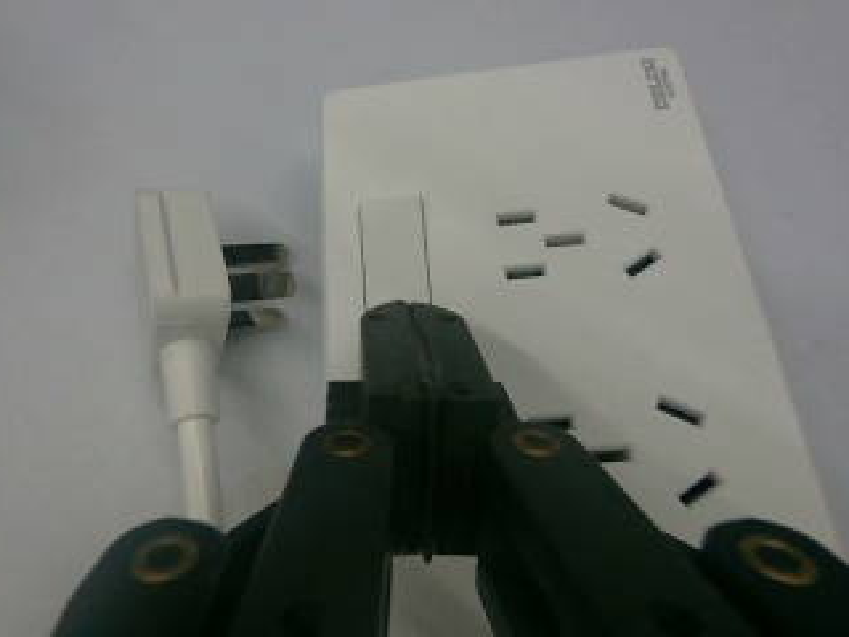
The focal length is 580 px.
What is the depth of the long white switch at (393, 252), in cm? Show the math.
True size ≈ 1.4 cm
Edge pixels: (361, 255), (424, 250)
Apparent size = sqrt((424 - 361)^2 + (255 - 250)^2) = 63 px
Depth = focal length * true size / apparent size = 580 * 1.4 / 63 = 12.9 cm
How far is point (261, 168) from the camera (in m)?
0.167
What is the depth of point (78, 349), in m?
0.155
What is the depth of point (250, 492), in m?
0.134
